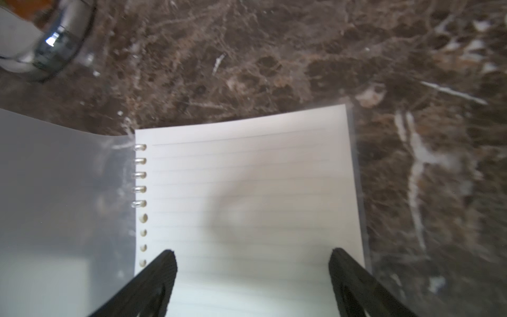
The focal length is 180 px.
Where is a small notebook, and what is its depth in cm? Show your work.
Pixel: (247, 199)
Edges: (138, 234), (357, 208)
Size in pixels = √((357 - 138)² + (234 - 208)²) = 221 px
True size ≈ 15.7 cm
Depth = focal length × true size / size in pixels = 180 × 15.7 / 221 = 12.8 cm
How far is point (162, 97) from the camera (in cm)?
15.1
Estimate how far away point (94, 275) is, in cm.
14.7
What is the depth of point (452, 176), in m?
0.09
